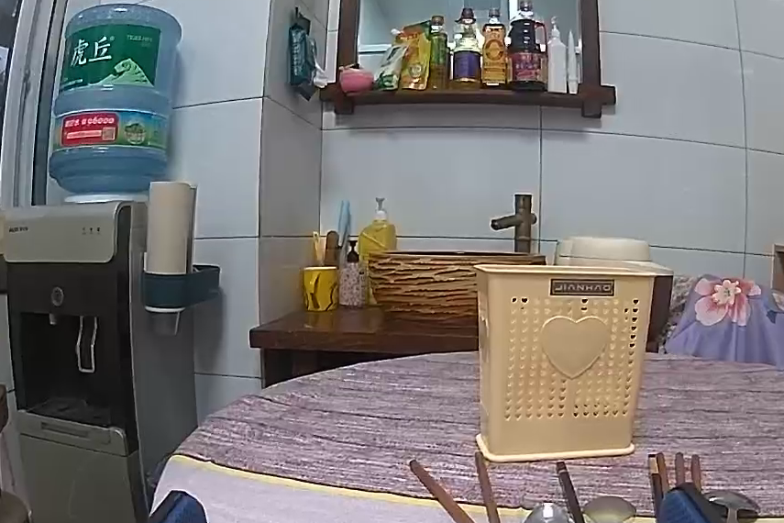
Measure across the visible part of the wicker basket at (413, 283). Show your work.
Actual size ~ 12.6 cm
Opposite edges: (456, 252), (456, 317)
Size in pixels = 317 - 252 = 65 px
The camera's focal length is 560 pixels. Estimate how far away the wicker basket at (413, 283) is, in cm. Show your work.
Distance from the camera = focal length * actual size / size in pixels = 560 * 12.6 / 65 = 108.6 cm
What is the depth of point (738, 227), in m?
1.388
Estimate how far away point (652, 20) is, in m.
1.319
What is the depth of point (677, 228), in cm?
141.0
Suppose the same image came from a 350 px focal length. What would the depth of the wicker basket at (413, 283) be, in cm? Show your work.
Distance from the camera = focal length * actual size / size in pixels = 350 * 12.6 / 65 = 67.8 cm
